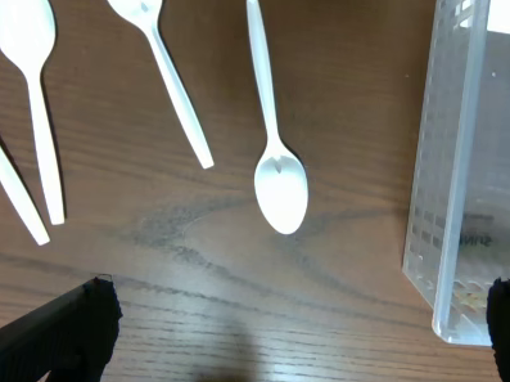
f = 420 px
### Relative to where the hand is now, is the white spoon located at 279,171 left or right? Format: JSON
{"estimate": "left"}

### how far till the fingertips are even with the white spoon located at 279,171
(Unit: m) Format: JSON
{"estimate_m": 0.19}

